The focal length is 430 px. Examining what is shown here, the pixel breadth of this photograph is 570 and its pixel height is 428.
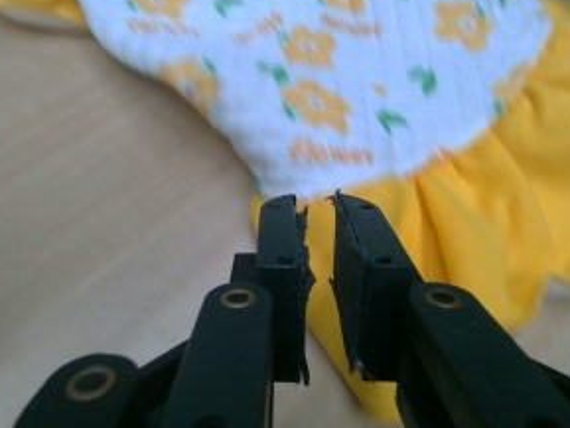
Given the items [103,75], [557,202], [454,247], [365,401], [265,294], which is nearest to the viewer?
[265,294]

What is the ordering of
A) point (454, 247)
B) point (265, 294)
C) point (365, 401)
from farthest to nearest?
point (454, 247)
point (365, 401)
point (265, 294)

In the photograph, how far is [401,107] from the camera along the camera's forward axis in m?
0.187

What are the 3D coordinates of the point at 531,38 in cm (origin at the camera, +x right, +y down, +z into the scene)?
(11.6, -8.3, 20.2)

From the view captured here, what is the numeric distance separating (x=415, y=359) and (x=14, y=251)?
150 millimetres

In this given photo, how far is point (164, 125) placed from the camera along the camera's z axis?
0.620 ft

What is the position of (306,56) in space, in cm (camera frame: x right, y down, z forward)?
(1.0, -7.3, 19.7)

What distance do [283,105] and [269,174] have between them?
0.031 metres

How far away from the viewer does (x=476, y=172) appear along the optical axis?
178 millimetres

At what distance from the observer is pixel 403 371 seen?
0.078 m

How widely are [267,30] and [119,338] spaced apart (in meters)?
0.149

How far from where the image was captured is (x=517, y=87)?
191 mm

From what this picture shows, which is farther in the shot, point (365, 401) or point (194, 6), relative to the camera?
point (194, 6)

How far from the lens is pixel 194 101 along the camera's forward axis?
0.178 meters

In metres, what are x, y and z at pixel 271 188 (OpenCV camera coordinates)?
(-0.005, -0.010, 0.163)

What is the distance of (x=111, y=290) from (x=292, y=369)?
96 millimetres

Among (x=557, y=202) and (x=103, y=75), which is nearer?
(x=557, y=202)

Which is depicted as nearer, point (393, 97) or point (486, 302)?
point (486, 302)

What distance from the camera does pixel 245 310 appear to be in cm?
6.9

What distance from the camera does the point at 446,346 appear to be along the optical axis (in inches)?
2.41

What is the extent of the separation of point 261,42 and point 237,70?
0.024 m

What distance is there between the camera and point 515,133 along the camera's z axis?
0.182 m

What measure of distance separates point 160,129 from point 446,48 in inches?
5.42
